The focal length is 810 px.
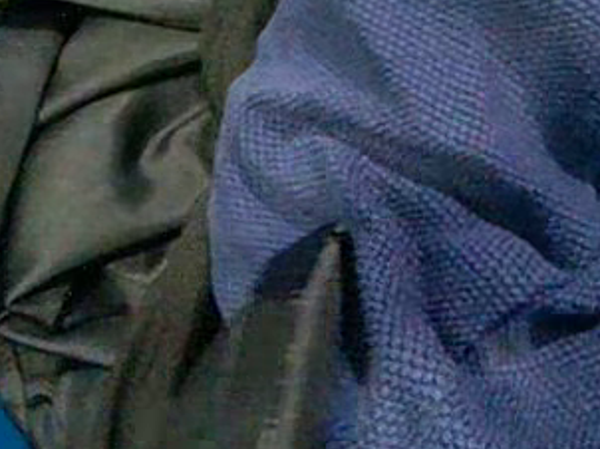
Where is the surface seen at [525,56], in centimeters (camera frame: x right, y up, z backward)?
(2.9, 2.1, -9.9)

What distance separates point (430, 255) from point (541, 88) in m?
0.026

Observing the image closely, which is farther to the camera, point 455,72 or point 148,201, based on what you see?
point 148,201

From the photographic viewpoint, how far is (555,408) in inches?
3.89

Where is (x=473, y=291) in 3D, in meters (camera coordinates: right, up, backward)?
(0.022, -0.009, -0.102)

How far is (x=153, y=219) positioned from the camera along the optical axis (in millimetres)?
225

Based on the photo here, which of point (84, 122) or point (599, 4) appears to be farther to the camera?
point (84, 122)

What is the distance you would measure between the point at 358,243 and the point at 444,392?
0.071ft

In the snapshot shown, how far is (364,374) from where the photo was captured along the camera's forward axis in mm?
98

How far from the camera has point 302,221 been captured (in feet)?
0.363

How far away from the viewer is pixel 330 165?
107 mm

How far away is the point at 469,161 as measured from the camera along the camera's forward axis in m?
0.099

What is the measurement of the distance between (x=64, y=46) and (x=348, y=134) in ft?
0.498

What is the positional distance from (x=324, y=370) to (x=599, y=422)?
0.117ft

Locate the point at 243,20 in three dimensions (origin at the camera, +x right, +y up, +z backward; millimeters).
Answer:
(-14, 51, -200)

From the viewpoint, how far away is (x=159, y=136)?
22.8 cm

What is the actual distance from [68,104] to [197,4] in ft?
0.148

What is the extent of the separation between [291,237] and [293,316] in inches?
0.87

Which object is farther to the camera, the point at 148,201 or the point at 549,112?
the point at 148,201

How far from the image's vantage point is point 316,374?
3.46 inches

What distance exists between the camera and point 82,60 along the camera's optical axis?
230 mm
